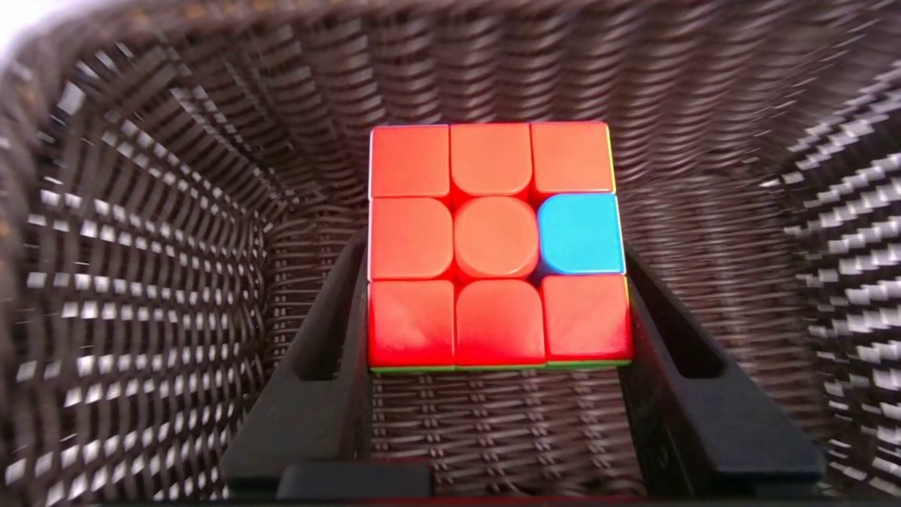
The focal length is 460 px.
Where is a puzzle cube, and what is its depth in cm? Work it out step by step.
Pixel: (497, 243)
Edges: (454, 237), (538, 237)
Size in pixels = 538 − 454 = 84 px
Actual size ≈ 2.0 cm
Depth = focal length × actual size / size in pixels = 460 × 2.0 / 84 = 11.0 cm
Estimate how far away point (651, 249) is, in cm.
19.8
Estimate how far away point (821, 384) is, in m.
0.181
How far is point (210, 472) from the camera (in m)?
0.163
